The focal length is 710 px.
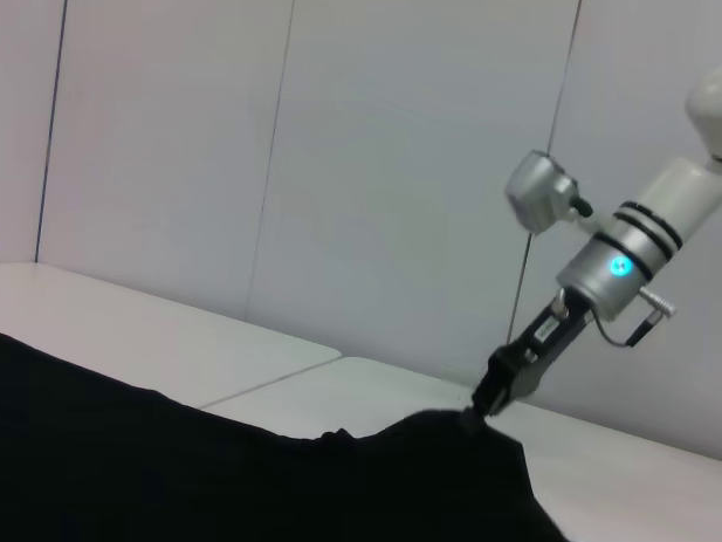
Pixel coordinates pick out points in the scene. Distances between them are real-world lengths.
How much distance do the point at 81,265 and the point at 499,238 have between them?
64.7 cm

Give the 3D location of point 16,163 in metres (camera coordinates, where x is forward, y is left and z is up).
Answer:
(1.070, 0.512, 0.160)

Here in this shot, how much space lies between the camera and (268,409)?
679 mm

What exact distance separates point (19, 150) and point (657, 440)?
0.95 m

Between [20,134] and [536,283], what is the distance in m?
0.78

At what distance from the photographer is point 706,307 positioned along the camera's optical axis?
78.9cm

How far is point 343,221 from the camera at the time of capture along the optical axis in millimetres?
950

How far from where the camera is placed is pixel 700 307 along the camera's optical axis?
0.79 m

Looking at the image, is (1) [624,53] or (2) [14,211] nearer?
(1) [624,53]

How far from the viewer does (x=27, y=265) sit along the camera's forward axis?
1106 millimetres

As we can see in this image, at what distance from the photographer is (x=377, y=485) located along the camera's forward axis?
0.54 metres

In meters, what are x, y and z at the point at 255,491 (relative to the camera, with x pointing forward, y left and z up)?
(0.503, 0.074, -0.155)

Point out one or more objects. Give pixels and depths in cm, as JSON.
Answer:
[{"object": "shirt", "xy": [225, 479], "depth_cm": 51.3}, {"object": "pale panelled wall", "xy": [343, 164], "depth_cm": 94.2}]

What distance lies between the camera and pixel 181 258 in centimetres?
104.9

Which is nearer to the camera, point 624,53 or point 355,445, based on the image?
point 355,445

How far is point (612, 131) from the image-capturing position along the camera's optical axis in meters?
0.81

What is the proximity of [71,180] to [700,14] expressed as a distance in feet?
2.88
